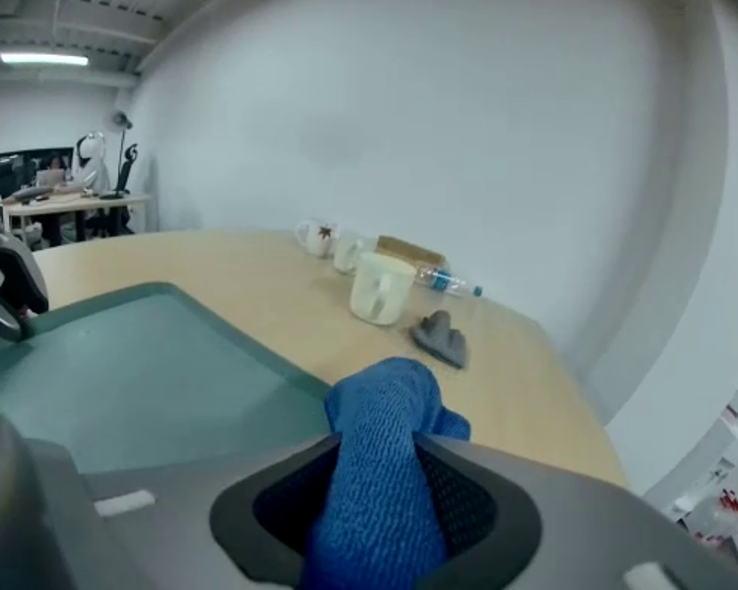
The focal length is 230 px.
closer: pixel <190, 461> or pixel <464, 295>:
pixel <190, 461>
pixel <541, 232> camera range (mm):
629
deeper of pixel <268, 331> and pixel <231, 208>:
pixel <231, 208>
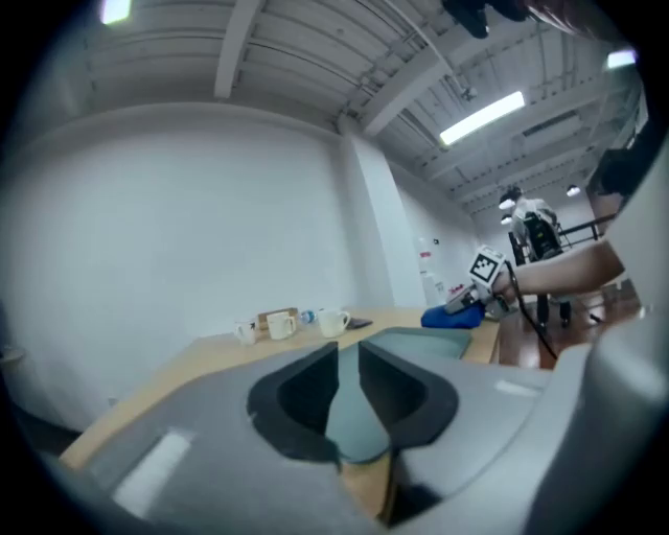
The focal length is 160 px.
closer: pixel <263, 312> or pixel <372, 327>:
pixel <372, 327>
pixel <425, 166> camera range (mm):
2774
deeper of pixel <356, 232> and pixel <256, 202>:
pixel <356, 232>
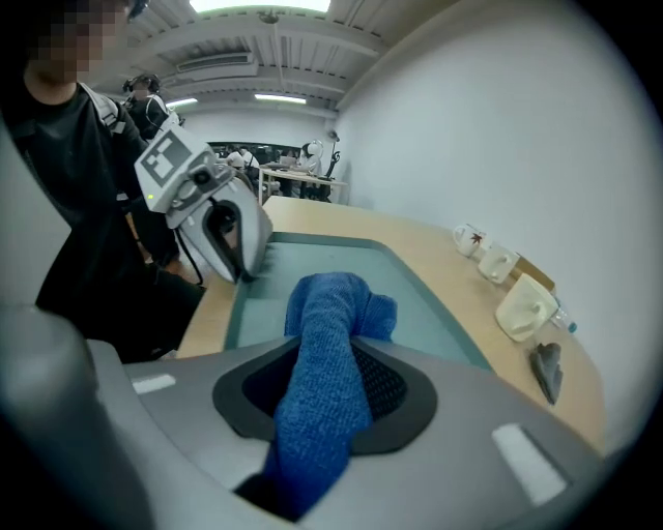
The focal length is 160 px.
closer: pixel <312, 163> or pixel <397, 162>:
pixel <397, 162>
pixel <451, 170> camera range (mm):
807
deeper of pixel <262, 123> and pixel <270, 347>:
pixel <262, 123>
